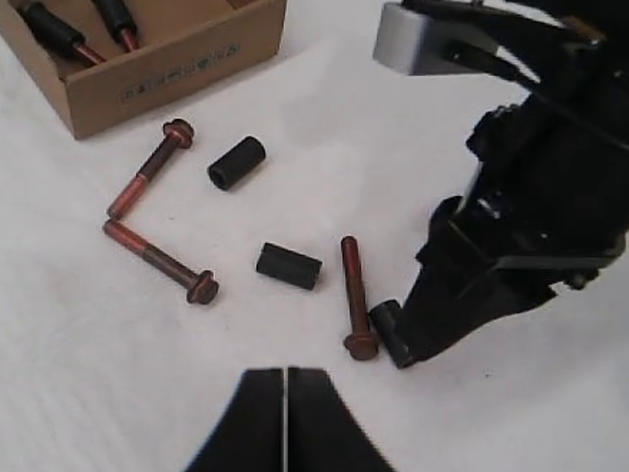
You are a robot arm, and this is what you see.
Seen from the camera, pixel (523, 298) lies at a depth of 286 mm.
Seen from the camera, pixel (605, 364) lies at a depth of 414 mm.
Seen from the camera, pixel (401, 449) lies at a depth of 368 mm.
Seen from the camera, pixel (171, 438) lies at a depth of 349 mm.
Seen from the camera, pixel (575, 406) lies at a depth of 397 mm.
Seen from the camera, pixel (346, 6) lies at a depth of 530 mm.
